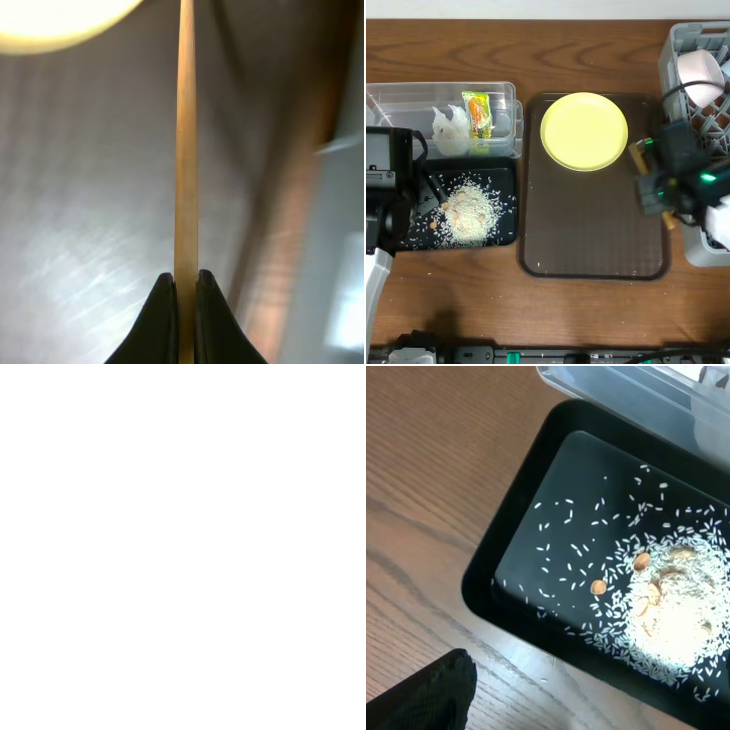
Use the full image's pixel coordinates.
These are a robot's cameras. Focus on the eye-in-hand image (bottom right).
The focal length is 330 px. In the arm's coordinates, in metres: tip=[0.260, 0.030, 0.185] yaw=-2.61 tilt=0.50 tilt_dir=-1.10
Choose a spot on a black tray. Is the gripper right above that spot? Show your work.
Black tray: at (525, 527)
Where the gripper would land: (589, 597)
Error right in the picture: about -0.057 m
Error up in the picture: about 0.060 m
Picture right, in the arm's axes = (cos(yaw), sin(yaw)) = (cos(-2.61), sin(-2.61)) = (-0.862, -0.507)
Picture up, in the arm's axes = (-sin(yaw), cos(yaw)) = (0.507, -0.862)
Move = error right * picture right + error up * picture up = -0.057 * (-0.862, -0.507) + 0.060 * (0.507, -0.862) = (0.080, -0.023) m
New position = tip + move = (0.260, 0.030) + (0.080, -0.023) = (0.340, 0.007) m
Length of the move = sqrt(0.080^2 + (-0.023)^2) = 0.083 m
Lined up (within 0.02 m)? 0.083 >= 0.02, so no
